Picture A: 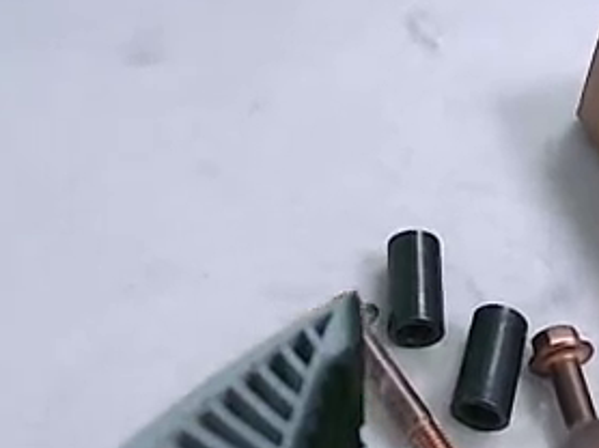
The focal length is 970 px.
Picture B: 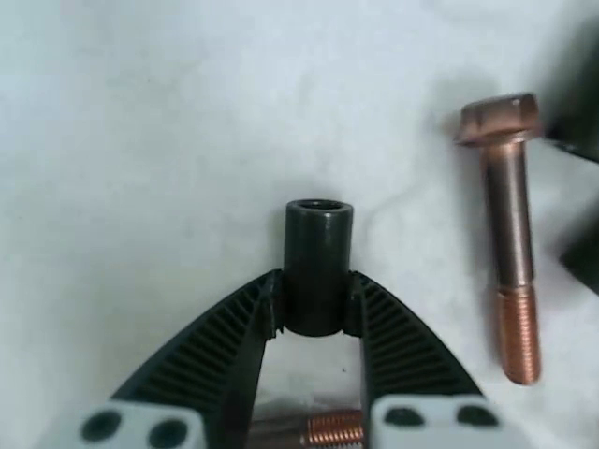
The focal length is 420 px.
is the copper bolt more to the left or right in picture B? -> right
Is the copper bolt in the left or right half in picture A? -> right
